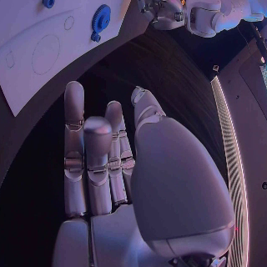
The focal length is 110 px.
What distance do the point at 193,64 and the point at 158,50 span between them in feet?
3.938

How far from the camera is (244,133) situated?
115.4cm

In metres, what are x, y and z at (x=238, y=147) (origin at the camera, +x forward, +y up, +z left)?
(1.189, -0.157, -1.523)

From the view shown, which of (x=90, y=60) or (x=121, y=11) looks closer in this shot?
(x=121, y=11)

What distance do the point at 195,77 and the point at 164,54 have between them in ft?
2.748

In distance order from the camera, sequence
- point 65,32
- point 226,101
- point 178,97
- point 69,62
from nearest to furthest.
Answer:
point 65,32 → point 69,62 → point 178,97 → point 226,101

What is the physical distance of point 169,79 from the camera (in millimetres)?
1298

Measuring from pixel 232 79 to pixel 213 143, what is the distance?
5.059ft

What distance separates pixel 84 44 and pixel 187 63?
2279 mm

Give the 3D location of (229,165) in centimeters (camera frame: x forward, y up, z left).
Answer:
(119.6, -36.6, -135.5)

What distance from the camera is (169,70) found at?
138.7cm

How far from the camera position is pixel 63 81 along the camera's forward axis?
10.43 inches

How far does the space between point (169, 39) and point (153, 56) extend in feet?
3.573

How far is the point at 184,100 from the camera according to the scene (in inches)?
50.90

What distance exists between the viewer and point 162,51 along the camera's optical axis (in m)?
1.528

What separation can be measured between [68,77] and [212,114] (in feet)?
6.740

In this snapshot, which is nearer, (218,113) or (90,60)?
(90,60)

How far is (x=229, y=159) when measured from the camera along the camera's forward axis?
123.4 cm

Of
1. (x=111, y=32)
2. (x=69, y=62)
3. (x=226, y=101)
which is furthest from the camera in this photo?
(x=226, y=101)

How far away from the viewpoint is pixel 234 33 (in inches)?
59.62

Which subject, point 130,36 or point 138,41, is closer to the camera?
point 130,36

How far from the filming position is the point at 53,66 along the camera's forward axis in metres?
0.189

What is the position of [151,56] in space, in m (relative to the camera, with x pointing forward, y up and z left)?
(1.293, 0.786, -0.210)
